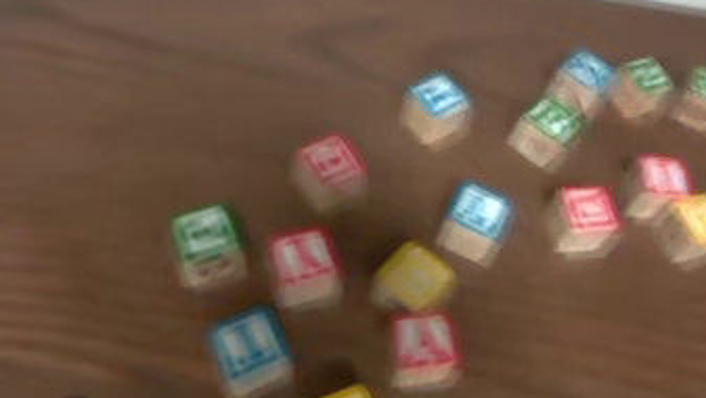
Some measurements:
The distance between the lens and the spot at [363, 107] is 46.1 cm.
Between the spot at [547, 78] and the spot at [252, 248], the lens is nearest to the spot at [252, 248].
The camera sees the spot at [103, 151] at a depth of 42.3 cm.
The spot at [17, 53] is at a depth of 45.7 cm.
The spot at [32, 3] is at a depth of 48.1 cm.
